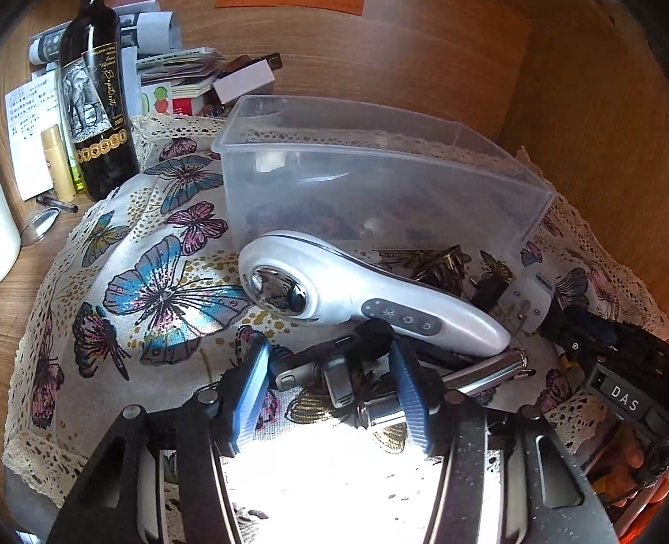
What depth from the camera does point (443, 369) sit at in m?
0.129

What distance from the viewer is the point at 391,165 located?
13.5 centimetres

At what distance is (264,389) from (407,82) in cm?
45.2

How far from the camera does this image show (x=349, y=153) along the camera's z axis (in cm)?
12.5

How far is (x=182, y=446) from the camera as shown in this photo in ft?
0.160

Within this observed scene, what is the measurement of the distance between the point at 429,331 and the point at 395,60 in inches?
15.88

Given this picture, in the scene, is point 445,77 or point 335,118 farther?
point 445,77

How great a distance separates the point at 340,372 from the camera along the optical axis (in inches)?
4.14

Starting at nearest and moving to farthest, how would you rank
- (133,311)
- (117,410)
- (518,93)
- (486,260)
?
(117,410), (133,311), (486,260), (518,93)

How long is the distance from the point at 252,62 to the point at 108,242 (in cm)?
26.3

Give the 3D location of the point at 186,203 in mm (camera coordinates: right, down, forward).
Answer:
(-120, -56, 193)

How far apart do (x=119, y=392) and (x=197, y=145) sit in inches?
10.44

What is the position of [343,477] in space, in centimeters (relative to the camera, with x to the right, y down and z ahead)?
(0.4, 8.2, 8.7)

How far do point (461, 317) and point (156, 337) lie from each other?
0.154m

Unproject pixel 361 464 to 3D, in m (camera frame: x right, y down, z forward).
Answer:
(0.011, 0.079, 0.091)

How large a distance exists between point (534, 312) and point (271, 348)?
0.164m

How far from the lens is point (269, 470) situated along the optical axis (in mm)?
84

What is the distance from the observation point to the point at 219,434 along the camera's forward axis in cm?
5.8

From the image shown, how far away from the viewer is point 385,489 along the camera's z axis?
0.083 meters

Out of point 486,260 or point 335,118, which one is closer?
point 486,260

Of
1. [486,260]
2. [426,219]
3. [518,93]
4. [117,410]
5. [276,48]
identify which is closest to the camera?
[117,410]

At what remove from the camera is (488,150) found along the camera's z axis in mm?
236

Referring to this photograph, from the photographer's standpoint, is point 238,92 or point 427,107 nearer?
point 238,92
